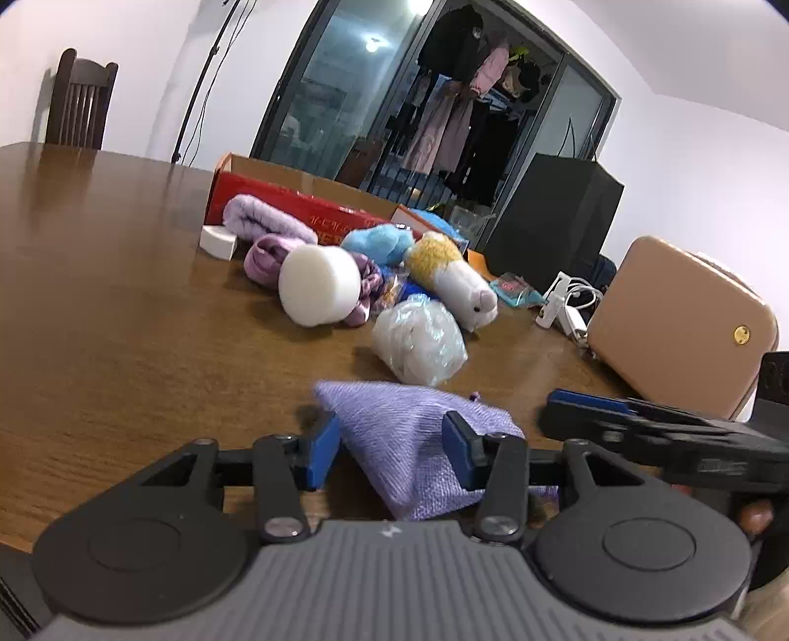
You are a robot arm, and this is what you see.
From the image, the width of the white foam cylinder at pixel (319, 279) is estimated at 6.1 cm.
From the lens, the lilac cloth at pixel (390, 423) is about 15.1 cm away.
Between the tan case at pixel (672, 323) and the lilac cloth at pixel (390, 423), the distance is 49.1 cm.
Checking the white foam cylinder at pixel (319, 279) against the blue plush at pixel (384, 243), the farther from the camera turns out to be the blue plush.
